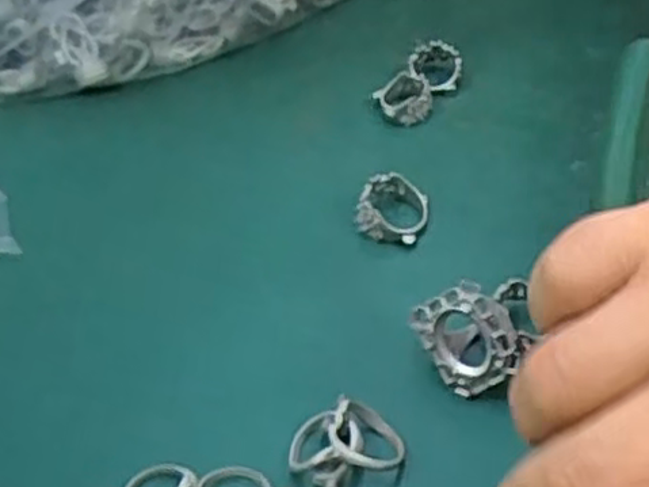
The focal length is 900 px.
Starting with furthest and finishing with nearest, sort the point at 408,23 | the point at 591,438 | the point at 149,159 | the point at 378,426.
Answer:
the point at 408,23 > the point at 149,159 > the point at 378,426 > the point at 591,438

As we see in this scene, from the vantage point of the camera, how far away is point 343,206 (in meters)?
0.339

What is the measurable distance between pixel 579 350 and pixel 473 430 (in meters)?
0.090

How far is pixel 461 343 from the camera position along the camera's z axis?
0.953 feet

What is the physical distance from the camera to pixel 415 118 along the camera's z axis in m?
0.366

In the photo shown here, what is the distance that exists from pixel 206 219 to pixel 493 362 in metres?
0.126

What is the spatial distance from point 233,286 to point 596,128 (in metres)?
0.161

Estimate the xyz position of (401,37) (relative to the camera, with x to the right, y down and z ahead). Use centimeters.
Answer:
(3.6, -9.5, 41.2)

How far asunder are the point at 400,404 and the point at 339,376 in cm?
2.3

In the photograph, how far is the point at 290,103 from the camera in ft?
1.281

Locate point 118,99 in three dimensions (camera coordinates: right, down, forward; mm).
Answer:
(-89, -62, 390)

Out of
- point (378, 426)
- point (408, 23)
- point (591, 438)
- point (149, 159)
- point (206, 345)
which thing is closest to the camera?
point (591, 438)

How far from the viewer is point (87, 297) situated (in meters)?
0.313

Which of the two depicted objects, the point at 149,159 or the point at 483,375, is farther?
the point at 149,159

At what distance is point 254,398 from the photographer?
28.3cm

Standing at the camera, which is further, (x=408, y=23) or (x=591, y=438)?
(x=408, y=23)

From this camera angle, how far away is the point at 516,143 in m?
0.359

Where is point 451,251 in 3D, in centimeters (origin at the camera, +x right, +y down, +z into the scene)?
(4.5, 0.3, 32.0)

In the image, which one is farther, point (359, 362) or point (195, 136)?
point (195, 136)

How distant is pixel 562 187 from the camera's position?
1.123 ft

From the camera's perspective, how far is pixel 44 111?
1.268ft

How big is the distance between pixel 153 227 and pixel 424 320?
11.4 centimetres

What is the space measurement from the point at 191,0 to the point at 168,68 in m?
0.037
